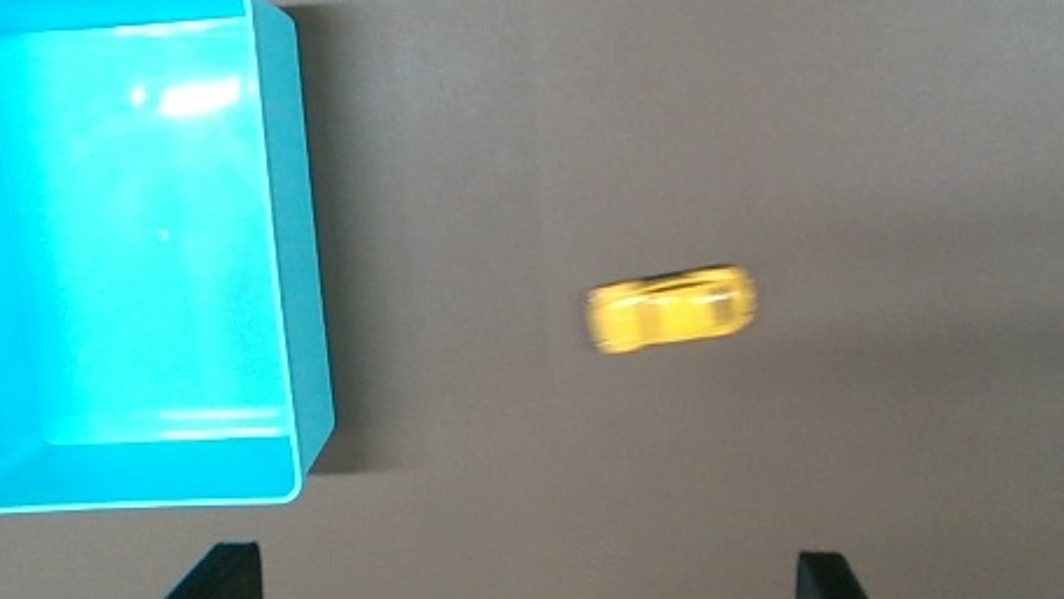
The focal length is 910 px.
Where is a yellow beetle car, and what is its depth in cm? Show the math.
Pixel: (707, 303)
Opposite edges: (590, 322), (754, 295)
Apparent span = √((754 - 590)² + (322 - 295)²) = 166 px
Actual span ≈ 11.4 cm
Distance from the camera = focal length · actual span / apparent span = 910 · 11.4 / 166 = 62.5 cm
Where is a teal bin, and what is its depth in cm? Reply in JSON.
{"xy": [90, 146], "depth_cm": 63.7}
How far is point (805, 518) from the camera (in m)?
0.66
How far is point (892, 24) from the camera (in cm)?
60.7
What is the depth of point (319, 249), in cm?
64.1
